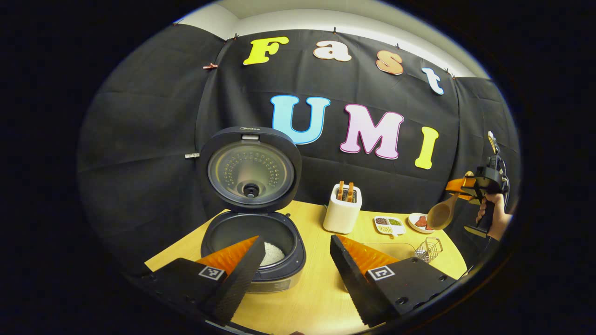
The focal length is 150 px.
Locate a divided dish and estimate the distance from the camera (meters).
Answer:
(389, 225), 0.558 meters

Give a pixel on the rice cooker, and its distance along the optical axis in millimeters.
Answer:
(287, 239), 337 millimeters

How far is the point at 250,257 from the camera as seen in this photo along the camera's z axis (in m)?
0.10

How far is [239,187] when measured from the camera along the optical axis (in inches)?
13.80

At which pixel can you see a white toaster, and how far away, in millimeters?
(343,210), 496 millimeters

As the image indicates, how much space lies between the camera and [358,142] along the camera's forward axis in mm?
715

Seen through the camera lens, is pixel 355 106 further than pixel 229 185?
Yes

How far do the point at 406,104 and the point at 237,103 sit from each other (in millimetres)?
995

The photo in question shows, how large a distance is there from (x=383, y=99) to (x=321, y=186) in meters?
0.67

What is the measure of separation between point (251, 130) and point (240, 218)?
0.26 m

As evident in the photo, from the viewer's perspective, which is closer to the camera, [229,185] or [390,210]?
[229,185]

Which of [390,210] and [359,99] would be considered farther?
[390,210]

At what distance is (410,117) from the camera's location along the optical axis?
62.3 cm

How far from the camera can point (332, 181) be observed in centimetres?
78.3

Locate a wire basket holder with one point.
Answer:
[429, 249]

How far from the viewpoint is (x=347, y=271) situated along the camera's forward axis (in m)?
0.08

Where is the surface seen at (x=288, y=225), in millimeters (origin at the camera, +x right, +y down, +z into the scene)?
(-22, 153, 349)

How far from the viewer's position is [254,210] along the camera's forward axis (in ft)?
1.22

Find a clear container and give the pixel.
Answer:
[393,247]

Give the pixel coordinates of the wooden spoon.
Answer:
(441, 213)

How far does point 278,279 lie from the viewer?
0.634ft

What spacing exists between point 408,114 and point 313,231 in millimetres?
863

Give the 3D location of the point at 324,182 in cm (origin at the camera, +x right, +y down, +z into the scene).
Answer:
(14.5, 6.6, 79.0)
